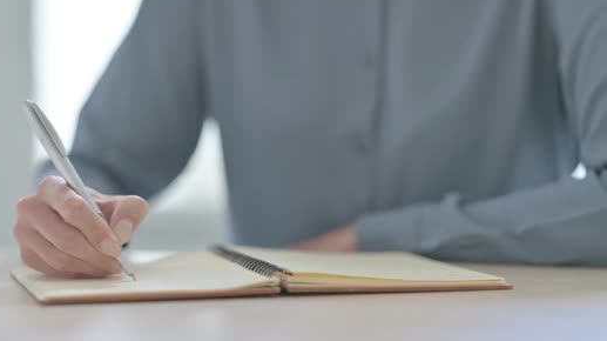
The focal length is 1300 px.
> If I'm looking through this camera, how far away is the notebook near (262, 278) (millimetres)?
Looks like 779 mm.
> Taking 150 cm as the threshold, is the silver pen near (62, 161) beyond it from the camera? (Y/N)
N.
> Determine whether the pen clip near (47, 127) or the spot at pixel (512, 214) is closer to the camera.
The pen clip near (47, 127) is nearer the lens.
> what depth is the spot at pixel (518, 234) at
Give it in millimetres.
It's 973 mm away.
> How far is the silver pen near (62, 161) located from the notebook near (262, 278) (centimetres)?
They're about 14.6 cm apart.
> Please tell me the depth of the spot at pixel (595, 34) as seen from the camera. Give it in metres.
The camera is 1.060 m from the spot at pixel (595, 34).
